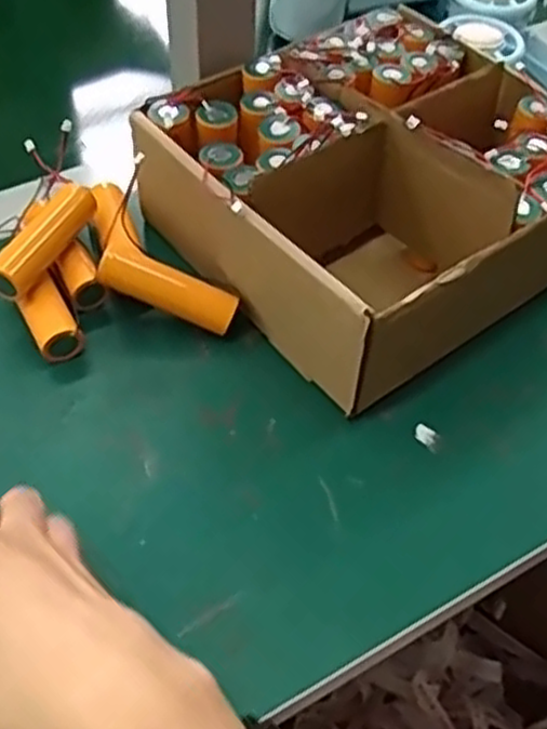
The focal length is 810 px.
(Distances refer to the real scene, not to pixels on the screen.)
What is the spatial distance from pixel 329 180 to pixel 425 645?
52.3 centimetres

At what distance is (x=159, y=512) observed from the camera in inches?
14.11

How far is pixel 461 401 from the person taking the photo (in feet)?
1.328

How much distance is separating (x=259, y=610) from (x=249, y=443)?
0.262 ft

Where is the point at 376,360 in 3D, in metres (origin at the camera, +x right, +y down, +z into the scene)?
(0.047, -0.002, 0.369)

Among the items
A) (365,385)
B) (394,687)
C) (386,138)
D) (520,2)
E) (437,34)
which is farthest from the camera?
(394,687)

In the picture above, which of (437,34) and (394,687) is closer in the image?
(437,34)

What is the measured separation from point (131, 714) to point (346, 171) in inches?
11.10

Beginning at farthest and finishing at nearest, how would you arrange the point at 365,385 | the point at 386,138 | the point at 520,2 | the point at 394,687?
1. the point at 394,687
2. the point at 520,2
3. the point at 386,138
4. the point at 365,385

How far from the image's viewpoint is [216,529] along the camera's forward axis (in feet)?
1.164

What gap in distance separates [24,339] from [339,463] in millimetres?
172

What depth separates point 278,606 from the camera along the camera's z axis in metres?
0.337

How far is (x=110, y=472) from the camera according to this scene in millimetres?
372

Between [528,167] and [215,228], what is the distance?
0.526ft

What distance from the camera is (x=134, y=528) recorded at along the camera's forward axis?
353 mm

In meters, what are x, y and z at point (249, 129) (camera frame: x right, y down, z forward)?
(-0.013, -0.121, 0.421)

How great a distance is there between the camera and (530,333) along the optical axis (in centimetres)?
43.8

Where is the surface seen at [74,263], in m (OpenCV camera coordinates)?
(-0.105, -0.053, 0.427)

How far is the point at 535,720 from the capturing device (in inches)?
31.93

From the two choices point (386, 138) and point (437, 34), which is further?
point (437, 34)

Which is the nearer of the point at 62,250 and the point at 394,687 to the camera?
the point at 62,250

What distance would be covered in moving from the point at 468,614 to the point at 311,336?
0.563 meters

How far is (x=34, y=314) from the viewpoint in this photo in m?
0.403
